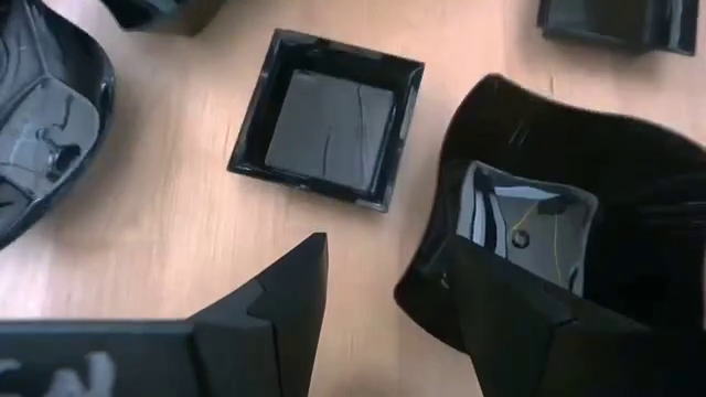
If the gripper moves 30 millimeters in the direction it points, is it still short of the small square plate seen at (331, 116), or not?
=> Yes.
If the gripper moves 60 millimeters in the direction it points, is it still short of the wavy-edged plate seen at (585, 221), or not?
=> No.
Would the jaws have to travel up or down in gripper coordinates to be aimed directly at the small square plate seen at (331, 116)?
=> Up.
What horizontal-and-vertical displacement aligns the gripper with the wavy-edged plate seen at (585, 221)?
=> Right 78 millimeters; up 0 millimeters.
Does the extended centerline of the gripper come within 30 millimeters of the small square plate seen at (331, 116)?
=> No.
